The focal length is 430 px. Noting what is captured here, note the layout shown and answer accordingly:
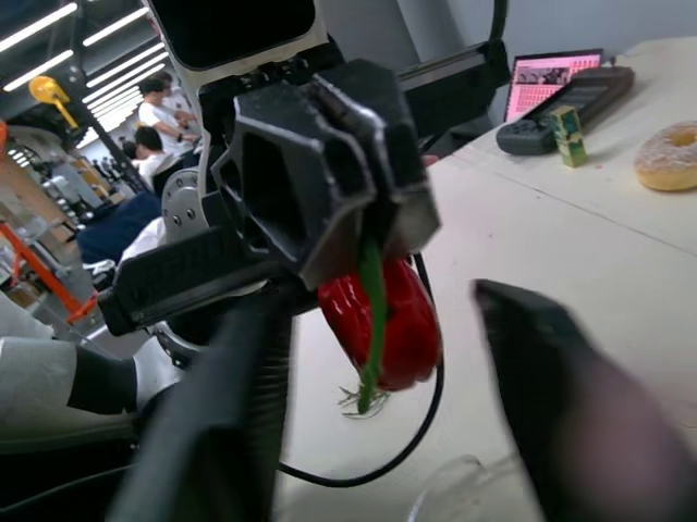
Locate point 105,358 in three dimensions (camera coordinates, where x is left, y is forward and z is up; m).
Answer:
(0.167, 0.288, -0.066)

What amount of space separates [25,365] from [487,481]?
0.292 meters

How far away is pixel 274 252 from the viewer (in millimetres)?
76

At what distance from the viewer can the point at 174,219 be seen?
21.2 cm

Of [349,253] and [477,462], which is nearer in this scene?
[349,253]

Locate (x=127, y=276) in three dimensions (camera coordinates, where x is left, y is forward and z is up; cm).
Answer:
(5.5, 10.6, -0.4)

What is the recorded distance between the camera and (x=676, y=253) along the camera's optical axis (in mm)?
339

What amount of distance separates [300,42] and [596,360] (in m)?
0.112

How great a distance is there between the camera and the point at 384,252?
6.4 centimetres

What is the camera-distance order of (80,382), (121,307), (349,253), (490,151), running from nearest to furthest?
(349,253) → (121,307) → (80,382) → (490,151)

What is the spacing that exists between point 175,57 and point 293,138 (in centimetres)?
8.0

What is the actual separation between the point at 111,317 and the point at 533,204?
0.481 m

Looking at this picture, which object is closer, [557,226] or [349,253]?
[349,253]

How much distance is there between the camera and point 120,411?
0.275 meters

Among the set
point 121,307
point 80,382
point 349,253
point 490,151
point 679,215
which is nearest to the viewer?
point 349,253

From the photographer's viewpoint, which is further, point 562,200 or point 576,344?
point 562,200

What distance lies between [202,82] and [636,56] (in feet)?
2.596

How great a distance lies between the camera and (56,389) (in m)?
0.255

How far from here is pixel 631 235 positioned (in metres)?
0.379

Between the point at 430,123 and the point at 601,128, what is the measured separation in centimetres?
56.1

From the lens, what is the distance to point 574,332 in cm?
7.0

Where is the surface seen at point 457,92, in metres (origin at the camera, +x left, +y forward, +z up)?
(-0.027, 0.105, 0.042)

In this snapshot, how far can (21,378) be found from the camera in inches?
9.71
